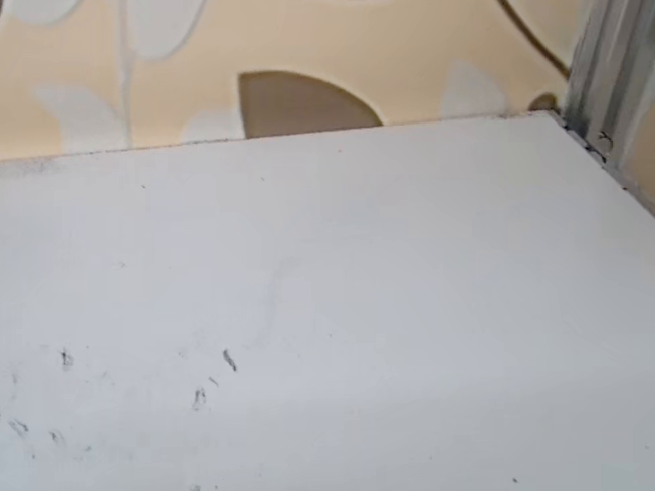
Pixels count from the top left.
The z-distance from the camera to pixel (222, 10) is 17.4 inches.
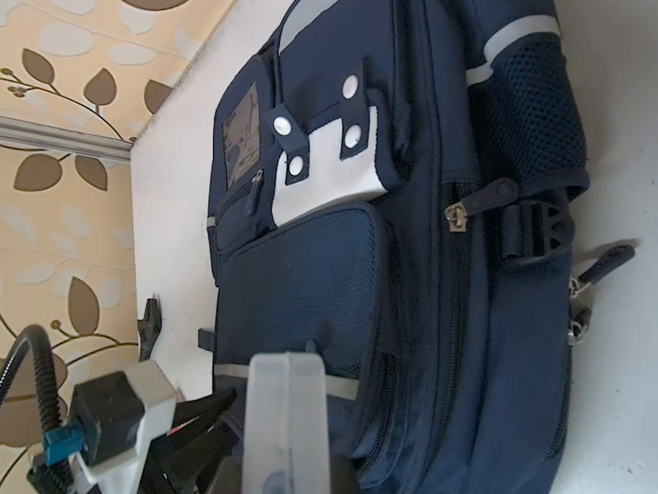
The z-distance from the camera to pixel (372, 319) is 8.9 inches.
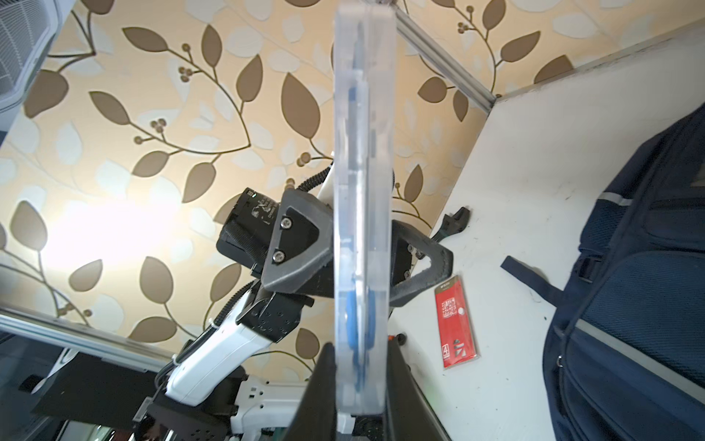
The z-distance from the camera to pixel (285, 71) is 24.6 inches.
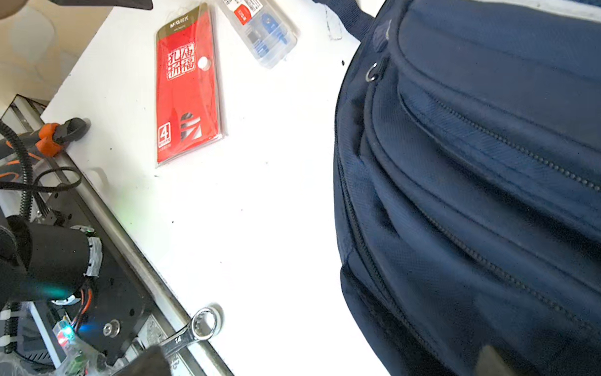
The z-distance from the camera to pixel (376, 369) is 8.5 inches.
